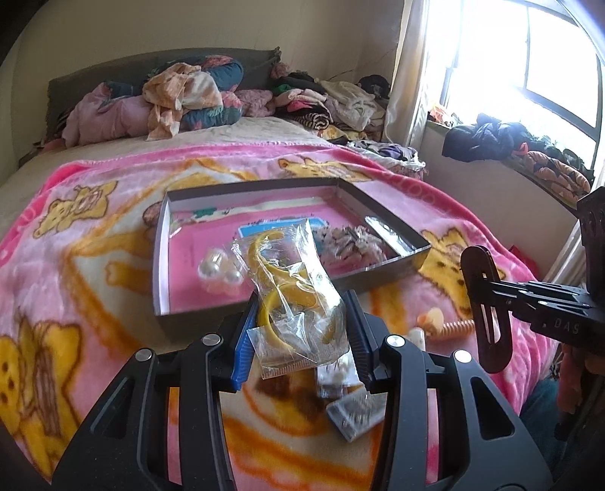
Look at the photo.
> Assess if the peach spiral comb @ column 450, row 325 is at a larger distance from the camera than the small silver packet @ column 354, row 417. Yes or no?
Yes
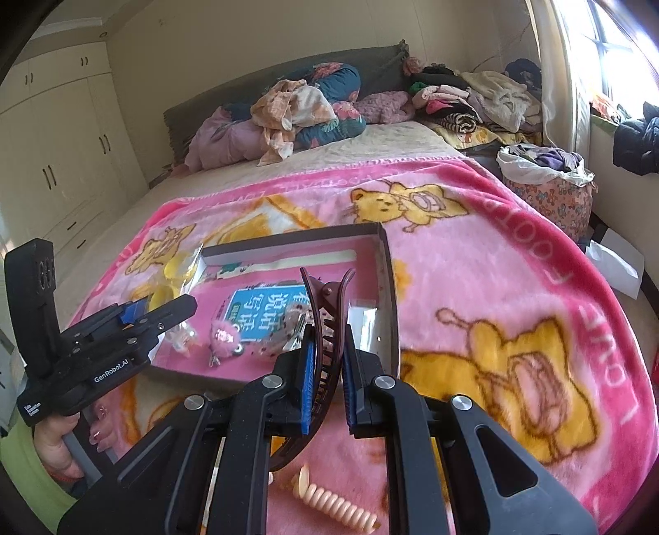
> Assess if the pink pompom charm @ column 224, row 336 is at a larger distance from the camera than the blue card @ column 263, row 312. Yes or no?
No
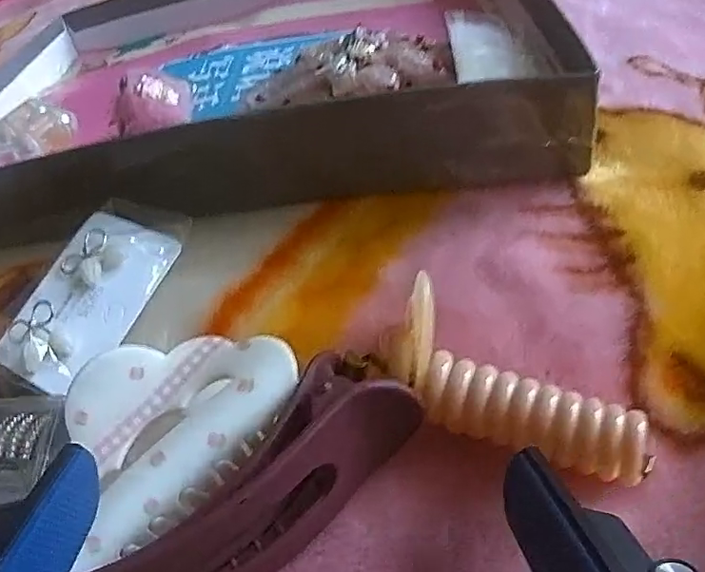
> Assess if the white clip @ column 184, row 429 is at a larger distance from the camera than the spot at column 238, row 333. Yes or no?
No
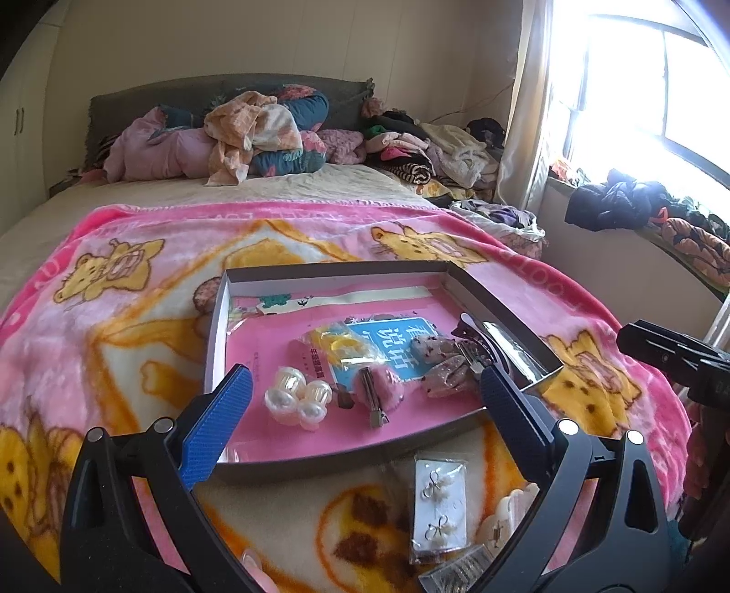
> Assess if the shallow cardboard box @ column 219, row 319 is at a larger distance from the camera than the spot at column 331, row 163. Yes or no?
No
